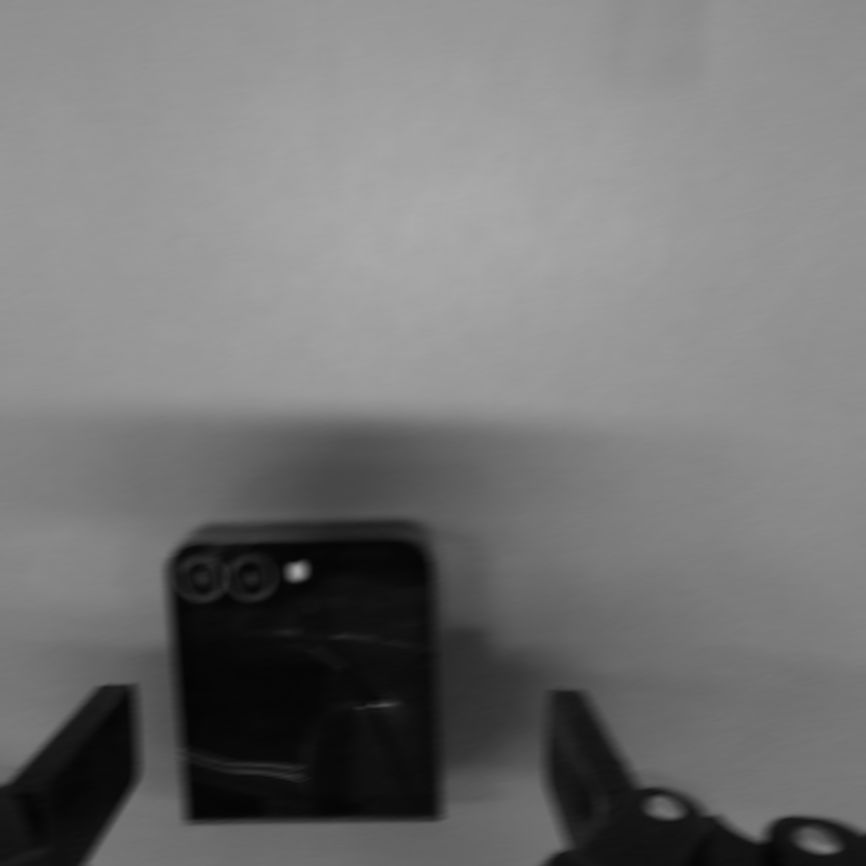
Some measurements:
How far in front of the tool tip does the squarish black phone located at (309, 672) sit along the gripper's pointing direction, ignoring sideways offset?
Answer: 1.7 cm.
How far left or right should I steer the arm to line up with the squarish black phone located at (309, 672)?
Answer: 1.0 cm to the left.
